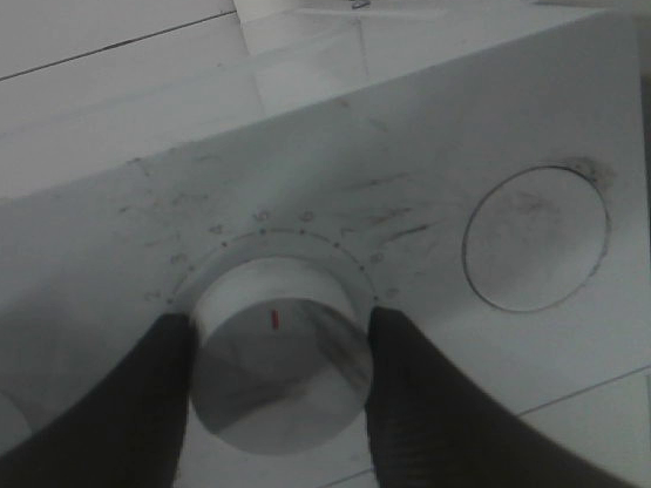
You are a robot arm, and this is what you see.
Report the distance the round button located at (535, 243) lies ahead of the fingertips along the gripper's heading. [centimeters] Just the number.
1.9
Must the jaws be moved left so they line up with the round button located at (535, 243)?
No.
